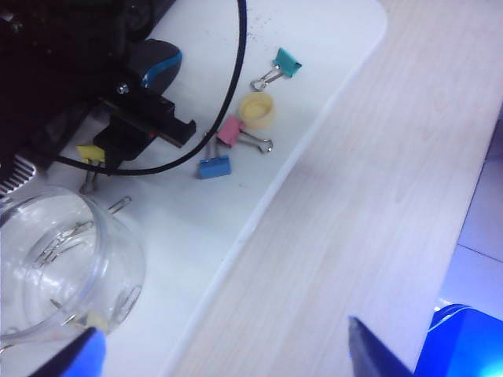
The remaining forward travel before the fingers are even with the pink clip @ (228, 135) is twenty-three centimetres.
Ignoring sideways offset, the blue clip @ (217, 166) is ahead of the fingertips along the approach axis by twenty-one centimetres.
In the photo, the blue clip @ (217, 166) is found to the left of the gripper.
